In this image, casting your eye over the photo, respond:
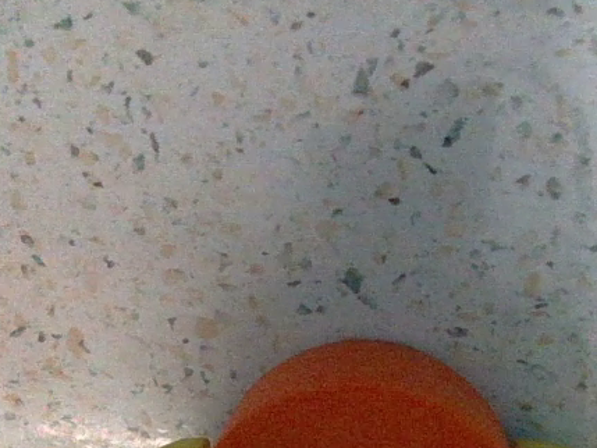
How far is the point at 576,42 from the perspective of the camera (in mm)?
79

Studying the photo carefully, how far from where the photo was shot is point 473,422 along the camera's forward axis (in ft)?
0.23

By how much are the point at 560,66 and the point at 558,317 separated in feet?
0.13

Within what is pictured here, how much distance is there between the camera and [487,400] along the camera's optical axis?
8.7 centimetres

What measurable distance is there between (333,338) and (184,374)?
1.08 inches

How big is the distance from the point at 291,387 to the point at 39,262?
5.2cm

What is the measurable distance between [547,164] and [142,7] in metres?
0.07

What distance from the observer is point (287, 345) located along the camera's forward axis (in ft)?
0.30

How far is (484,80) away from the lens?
8.2cm

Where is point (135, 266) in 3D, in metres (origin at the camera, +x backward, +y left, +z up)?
(-0.095, 0.027, -0.007)

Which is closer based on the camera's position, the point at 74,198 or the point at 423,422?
the point at 423,422

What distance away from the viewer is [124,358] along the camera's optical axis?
0.10 meters

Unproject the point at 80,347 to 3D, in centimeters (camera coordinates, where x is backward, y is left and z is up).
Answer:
(-9.9, 3.9, -2.2)

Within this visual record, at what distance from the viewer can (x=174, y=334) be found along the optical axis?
96mm

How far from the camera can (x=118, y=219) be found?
0.10 meters

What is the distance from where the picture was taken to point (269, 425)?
0.244 feet

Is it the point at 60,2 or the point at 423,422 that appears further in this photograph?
the point at 60,2

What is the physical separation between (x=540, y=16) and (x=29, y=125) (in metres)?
0.08

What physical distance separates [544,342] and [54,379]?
8.6 centimetres

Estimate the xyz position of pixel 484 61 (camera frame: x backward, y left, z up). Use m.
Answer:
(-0.082, -0.028, 0.024)
